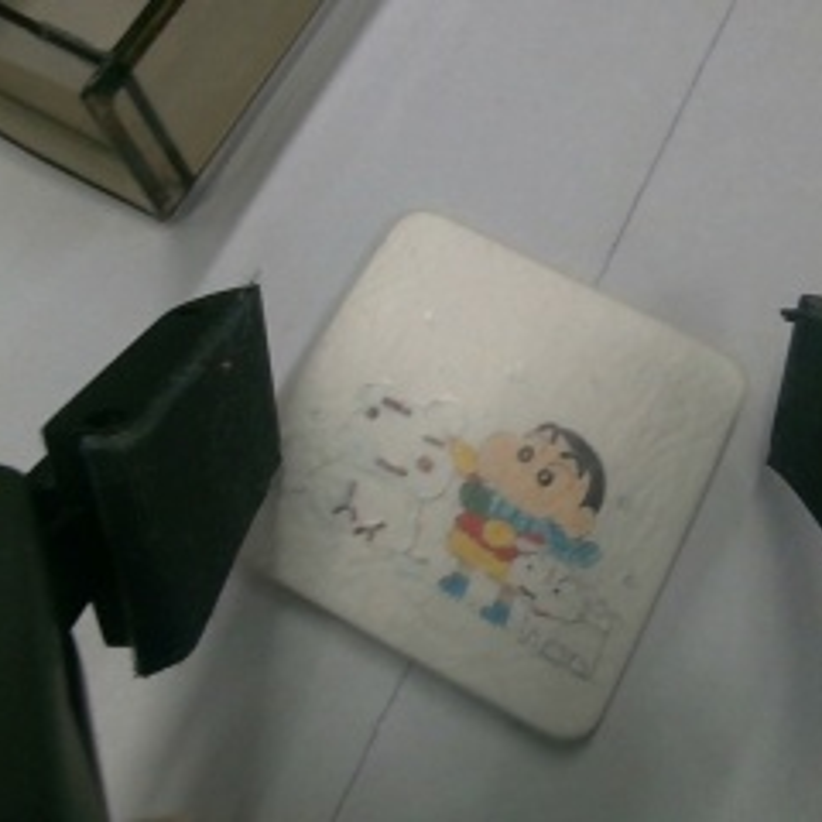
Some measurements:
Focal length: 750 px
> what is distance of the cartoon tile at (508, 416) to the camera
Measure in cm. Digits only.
10.7
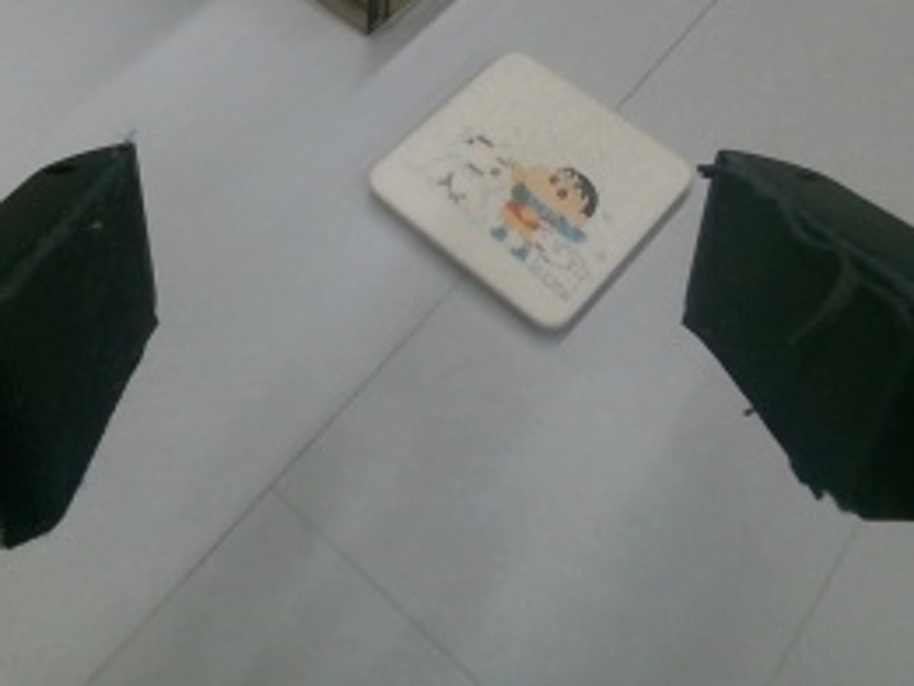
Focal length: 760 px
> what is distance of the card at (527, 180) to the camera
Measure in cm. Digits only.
18.1
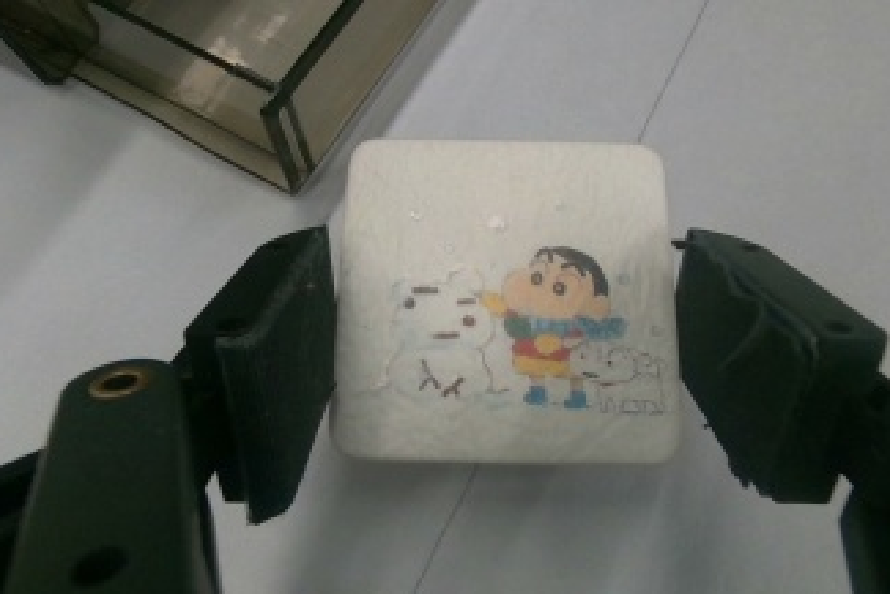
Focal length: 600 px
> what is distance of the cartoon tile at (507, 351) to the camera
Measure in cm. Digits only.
8.9
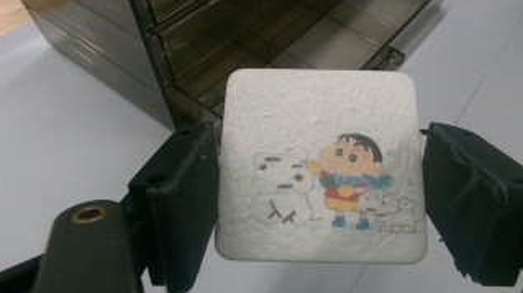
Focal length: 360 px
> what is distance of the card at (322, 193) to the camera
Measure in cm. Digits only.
9.3
